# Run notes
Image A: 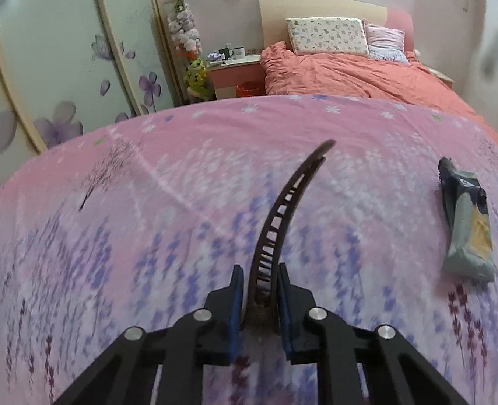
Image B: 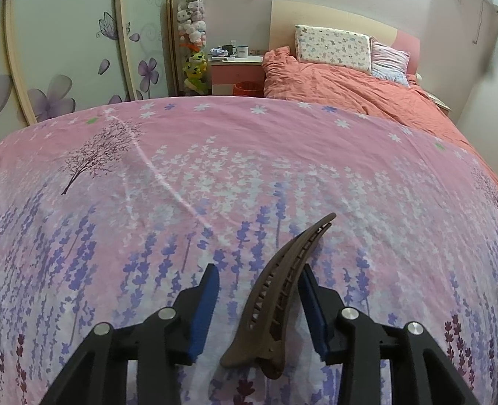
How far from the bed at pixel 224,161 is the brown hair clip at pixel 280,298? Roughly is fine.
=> 0.14 m
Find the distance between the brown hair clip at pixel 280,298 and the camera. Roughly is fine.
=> 0.09 m
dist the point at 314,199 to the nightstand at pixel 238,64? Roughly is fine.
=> 1.73 m
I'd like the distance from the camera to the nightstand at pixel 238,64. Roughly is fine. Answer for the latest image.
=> 1.52 m
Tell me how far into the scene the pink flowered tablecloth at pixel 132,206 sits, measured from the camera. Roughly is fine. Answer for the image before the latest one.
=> 0.19 m
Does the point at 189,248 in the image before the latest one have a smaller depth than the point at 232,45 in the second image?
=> yes
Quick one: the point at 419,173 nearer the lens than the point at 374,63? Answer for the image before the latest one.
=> yes
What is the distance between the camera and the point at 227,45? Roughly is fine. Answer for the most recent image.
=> 1.66 m
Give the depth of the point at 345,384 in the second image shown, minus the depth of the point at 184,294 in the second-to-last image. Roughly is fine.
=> -0.09 m
